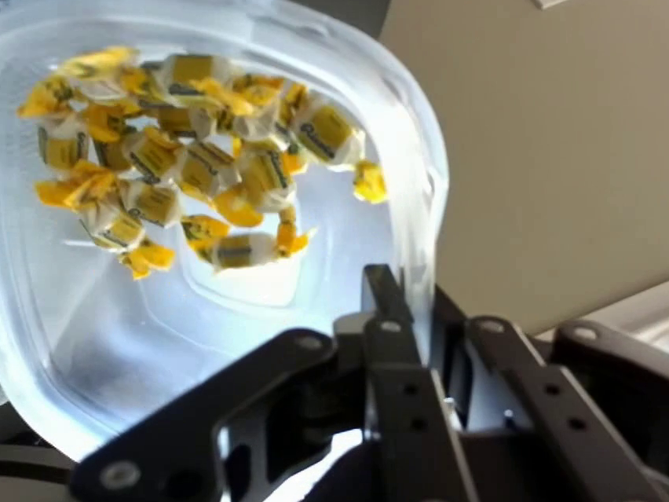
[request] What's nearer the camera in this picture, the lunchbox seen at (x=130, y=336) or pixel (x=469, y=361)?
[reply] Pixel (x=469, y=361).
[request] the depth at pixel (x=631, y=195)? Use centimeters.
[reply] 68.9 centimeters.
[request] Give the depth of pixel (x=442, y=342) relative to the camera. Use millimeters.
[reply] 141 millimeters.
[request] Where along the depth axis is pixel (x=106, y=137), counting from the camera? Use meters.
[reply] 0.180 meters.
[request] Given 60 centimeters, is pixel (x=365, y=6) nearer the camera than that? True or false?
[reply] True.
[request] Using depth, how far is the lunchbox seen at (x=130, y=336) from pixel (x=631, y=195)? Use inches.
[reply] 25.0 inches.
